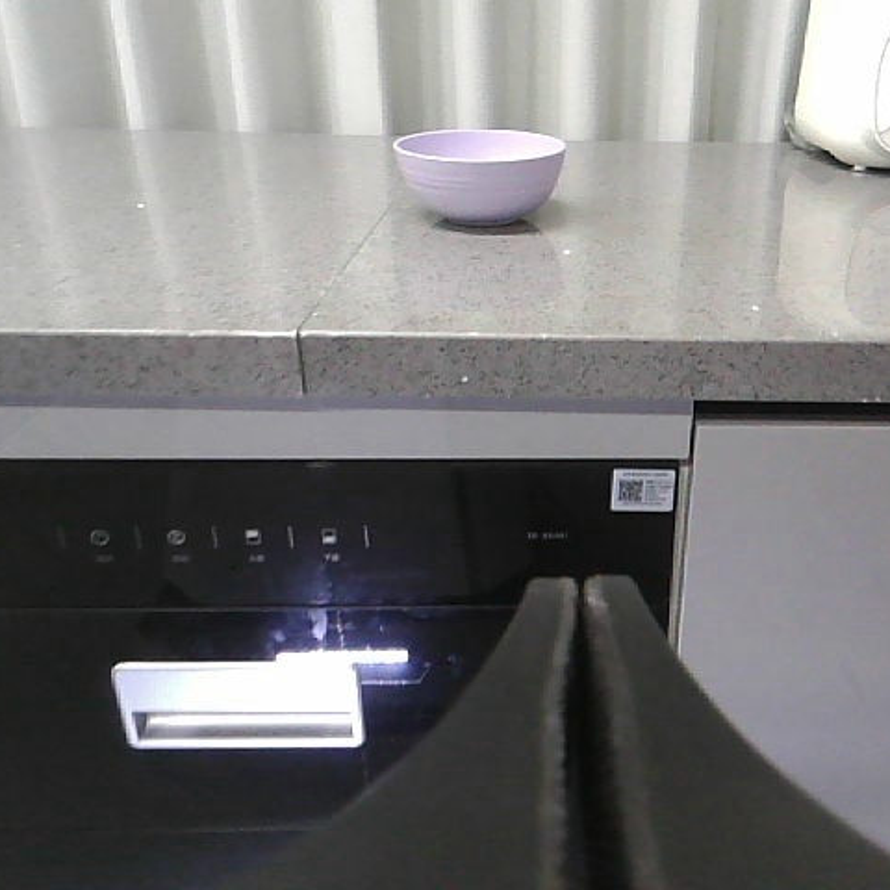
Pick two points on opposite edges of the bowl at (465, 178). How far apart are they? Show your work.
Real size ≈ 11.4 cm
Opposite edges: (405, 178), (557, 178)
Apparent size = 557 - 405 = 152 px
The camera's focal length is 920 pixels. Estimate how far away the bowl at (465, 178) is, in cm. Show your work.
Depth = focal length * real size / apparent size = 920 * 11.4 / 152 = 69.0 cm
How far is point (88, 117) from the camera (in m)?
1.111
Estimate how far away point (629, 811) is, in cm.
7.0
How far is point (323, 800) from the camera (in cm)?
68.4
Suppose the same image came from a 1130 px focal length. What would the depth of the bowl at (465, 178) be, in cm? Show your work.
Depth = focal length * real size / apparent size = 1130 * 11.4 / 152 = 84.8 cm
